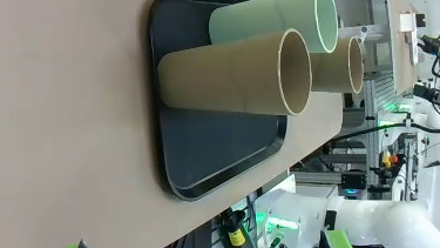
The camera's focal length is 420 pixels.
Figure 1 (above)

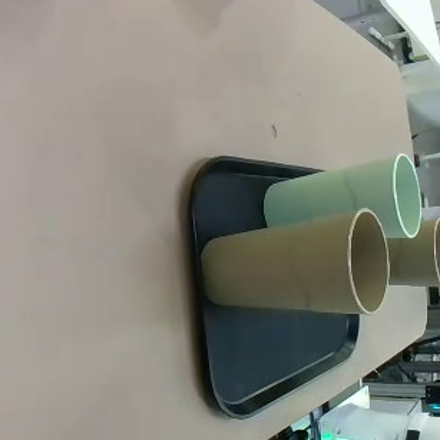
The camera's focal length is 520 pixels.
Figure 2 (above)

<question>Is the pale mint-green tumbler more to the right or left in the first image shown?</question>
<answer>right</answer>
